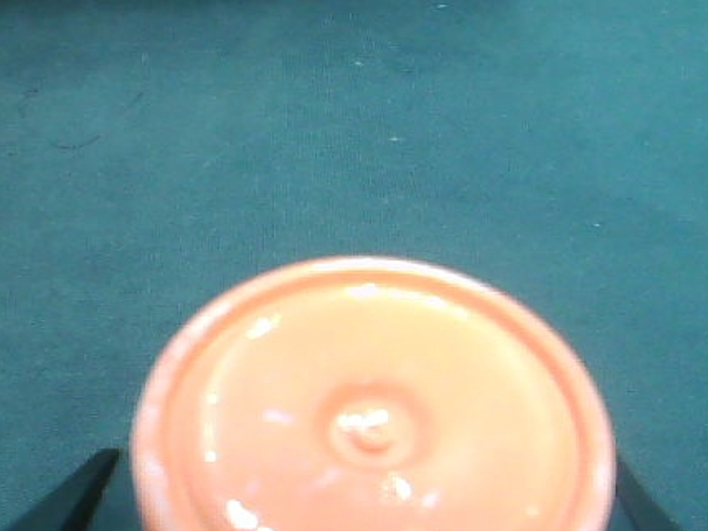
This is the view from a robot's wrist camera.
Please report the distance between the lens and the larger orange cylinder at x=370, y=436. Measure in cm.
8.3
Report the depth value at the surface at x=124, y=12. Measure in cm.
82.9
Check whether the surface at x=561, y=76 lies at a greater depth than the surface at x=149, y=7.
no
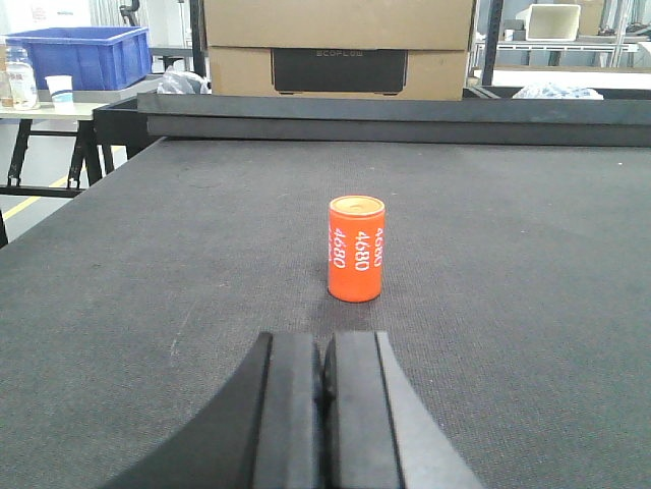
Please report the distance between the lens and the surface at x=471, y=194. Measure in cm.
68.5
Report the depth value at the blue bin at x=82, y=55. Measure in cm.
146.2
Check whether the surface at x=311, y=132 lies at a greater depth than the surface at x=231, y=267.
yes
